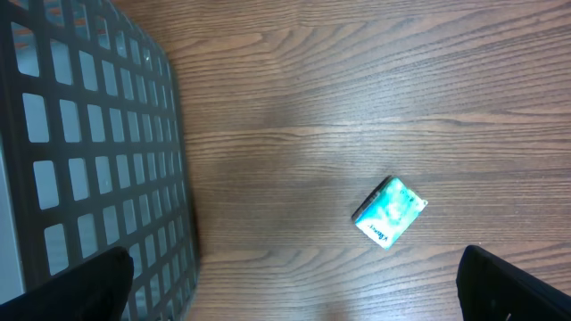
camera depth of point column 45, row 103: 15cm
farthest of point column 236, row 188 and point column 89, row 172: point column 236, row 188
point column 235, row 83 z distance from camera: 37cm
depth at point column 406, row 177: 36cm
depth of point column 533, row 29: 33cm
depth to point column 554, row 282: 35cm
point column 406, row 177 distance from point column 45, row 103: 35cm
